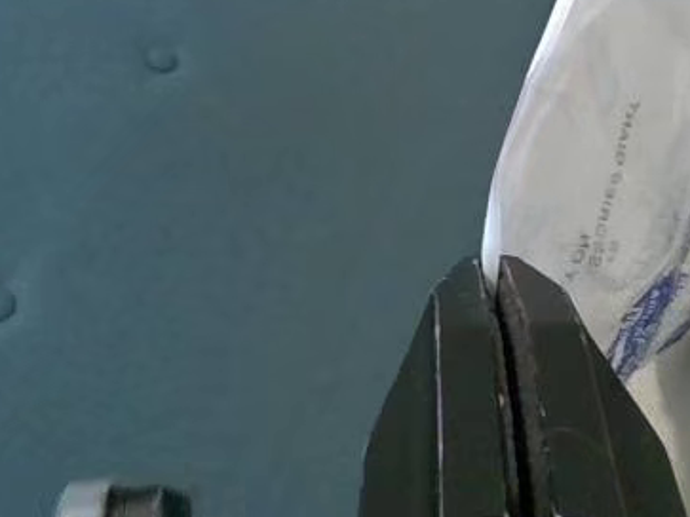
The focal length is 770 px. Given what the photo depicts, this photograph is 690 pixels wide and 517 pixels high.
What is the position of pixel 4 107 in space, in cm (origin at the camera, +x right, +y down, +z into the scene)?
(-23.6, -10.7, 55.7)

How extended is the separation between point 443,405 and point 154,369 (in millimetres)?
489

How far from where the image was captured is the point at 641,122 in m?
0.132

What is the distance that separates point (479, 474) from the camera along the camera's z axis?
72 millimetres

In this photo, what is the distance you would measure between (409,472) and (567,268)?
0.062 meters

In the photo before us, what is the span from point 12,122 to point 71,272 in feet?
0.378

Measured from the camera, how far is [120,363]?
0.537 meters

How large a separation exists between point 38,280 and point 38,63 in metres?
0.164

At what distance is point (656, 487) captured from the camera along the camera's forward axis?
0.232 ft

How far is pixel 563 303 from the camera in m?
0.089

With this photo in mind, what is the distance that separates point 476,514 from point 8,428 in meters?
0.488

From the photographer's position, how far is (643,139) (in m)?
0.133

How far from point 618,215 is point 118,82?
0.531 metres

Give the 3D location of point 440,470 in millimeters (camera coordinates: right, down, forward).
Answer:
(9, 19, 73)

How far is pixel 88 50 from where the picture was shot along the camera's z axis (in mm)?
597

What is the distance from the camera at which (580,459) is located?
2.80 inches

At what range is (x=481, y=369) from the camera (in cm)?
8.2

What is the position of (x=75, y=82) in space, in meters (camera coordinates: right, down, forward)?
(-0.199, -0.131, 0.584)
